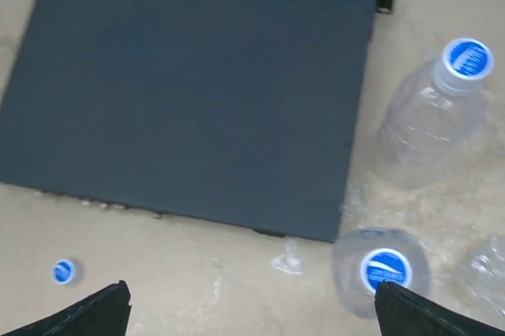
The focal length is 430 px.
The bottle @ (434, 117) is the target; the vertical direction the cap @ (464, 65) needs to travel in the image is down.
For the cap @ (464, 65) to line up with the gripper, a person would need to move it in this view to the left.
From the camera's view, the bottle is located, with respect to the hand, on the right.
